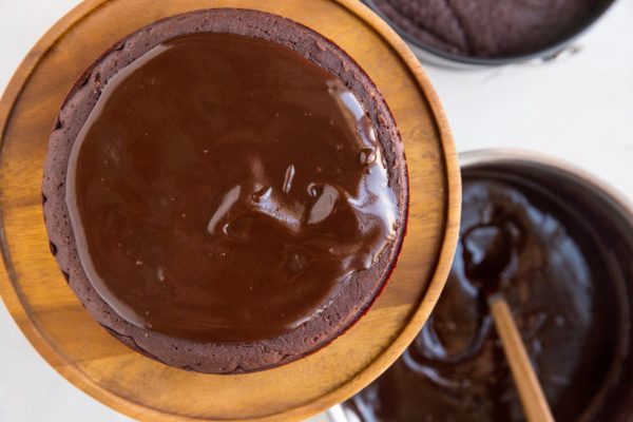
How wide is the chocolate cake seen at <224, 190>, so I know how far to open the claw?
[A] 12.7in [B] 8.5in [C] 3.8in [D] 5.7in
[B] 8.5in
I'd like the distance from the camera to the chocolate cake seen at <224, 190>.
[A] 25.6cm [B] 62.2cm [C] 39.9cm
[B] 62.2cm
